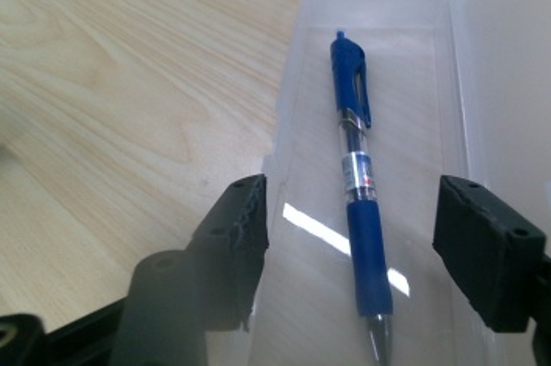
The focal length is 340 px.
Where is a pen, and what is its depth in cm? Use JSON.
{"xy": [371, 293], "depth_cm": 11.2}
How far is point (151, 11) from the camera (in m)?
0.206
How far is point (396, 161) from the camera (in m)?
0.143
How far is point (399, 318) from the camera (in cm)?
11.4
